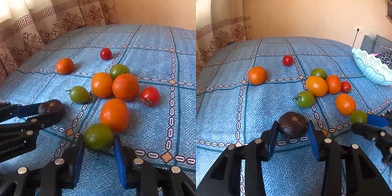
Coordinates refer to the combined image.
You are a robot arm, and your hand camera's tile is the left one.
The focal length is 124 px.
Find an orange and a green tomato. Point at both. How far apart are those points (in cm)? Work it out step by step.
Orange: at (114, 114), depth ≈ 13.3 cm
Green tomato: at (98, 137), depth ≈ 10.9 cm
Difference across the image ≈ 2.5 cm
Depth difference = 13.3 - 10.9 = 2.4 cm
Total distance = sqrt(difference across the image^2 + depth difference^2) = sqrt(2.5^2 + 2.4^2) = 3.5 cm
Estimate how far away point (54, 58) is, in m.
0.342
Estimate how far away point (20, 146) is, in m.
0.095
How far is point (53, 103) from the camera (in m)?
0.183
